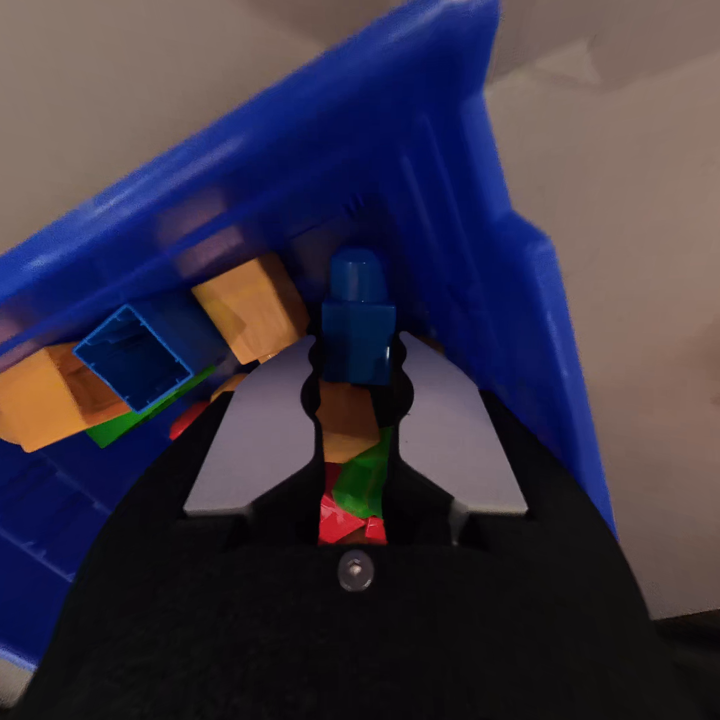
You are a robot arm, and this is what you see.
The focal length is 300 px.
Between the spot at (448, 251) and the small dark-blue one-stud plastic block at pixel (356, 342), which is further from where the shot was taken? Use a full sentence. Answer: Of the small dark-blue one-stud plastic block at pixel (356, 342) and the spot at (448, 251), the camera is farther from the small dark-blue one-stud plastic block at pixel (356, 342).
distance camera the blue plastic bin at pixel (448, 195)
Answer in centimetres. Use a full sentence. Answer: The depth of the blue plastic bin at pixel (448, 195) is 6.9 cm.
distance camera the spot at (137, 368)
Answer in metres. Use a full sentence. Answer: The spot at (137, 368) sits 0.120 m from the camera.
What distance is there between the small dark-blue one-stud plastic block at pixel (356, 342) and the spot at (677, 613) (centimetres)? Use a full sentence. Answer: As the crow flies, the small dark-blue one-stud plastic block at pixel (356, 342) to the spot at (677, 613) is 40.3 cm.
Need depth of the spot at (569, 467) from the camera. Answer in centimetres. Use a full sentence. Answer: Relative to the camera, the spot at (569, 467) sits at a depth of 7.6 cm.
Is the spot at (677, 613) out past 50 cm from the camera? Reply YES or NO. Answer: NO
